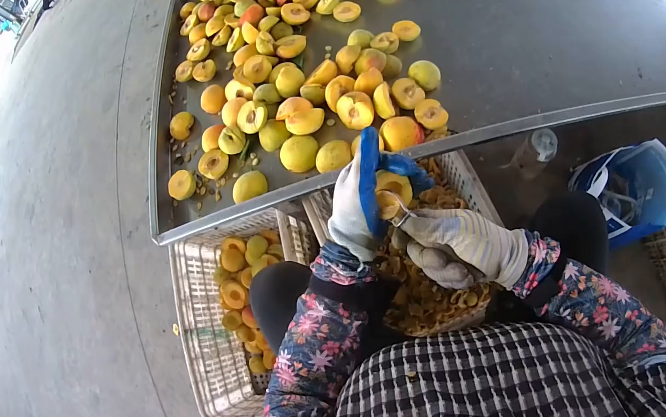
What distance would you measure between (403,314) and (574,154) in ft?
2.57

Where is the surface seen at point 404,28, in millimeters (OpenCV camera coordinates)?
(137, -370, 594)

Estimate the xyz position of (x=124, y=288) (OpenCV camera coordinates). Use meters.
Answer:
(-0.981, 0.346, 1.285)

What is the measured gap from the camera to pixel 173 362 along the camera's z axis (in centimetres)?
108.4

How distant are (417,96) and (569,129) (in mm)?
789

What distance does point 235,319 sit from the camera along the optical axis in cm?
96.0

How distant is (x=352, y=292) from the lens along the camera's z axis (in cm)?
37.0

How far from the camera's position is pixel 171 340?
111.1 cm

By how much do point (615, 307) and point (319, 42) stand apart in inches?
29.86

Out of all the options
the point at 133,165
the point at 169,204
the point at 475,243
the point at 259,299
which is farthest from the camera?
the point at 133,165

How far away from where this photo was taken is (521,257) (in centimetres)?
30.6

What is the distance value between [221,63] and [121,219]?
1070 mm

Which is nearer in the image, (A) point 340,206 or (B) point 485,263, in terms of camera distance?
(B) point 485,263

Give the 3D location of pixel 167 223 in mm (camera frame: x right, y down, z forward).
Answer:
(-372, 26, 673)

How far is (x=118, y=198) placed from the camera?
4.815 feet

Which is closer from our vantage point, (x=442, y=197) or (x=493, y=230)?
(x=493, y=230)

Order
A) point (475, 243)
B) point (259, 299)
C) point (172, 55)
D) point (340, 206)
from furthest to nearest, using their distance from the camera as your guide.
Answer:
point (172, 55) → point (259, 299) → point (340, 206) → point (475, 243)

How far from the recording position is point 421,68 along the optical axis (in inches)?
21.41

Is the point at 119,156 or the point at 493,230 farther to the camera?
the point at 119,156

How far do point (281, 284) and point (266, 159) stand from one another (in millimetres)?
265

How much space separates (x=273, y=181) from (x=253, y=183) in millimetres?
47

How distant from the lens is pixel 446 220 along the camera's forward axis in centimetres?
32.2

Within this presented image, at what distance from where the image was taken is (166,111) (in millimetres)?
755
